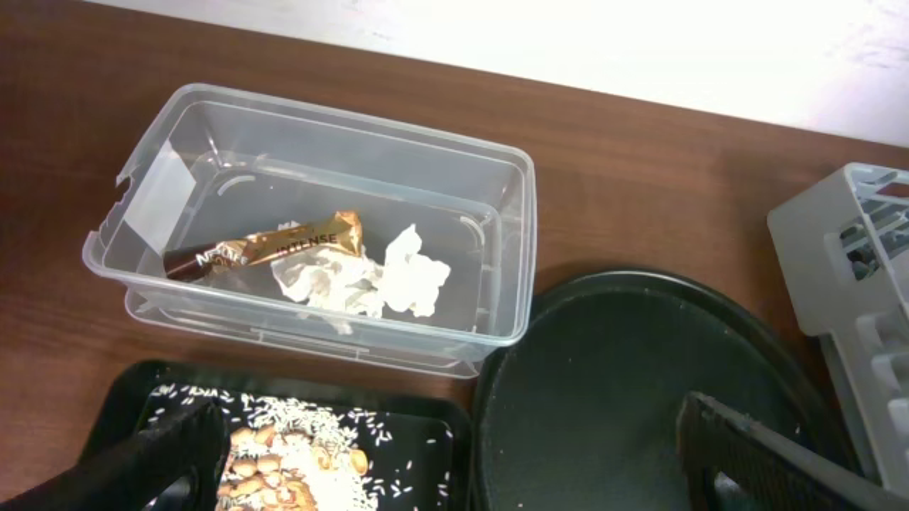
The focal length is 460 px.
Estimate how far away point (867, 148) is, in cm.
67.8
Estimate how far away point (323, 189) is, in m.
0.482
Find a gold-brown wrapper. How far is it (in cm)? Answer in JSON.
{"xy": [335, 233], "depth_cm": 40.5}
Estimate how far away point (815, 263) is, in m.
0.501
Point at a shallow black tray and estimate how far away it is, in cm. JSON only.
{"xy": [421, 419], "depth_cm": 39.4}
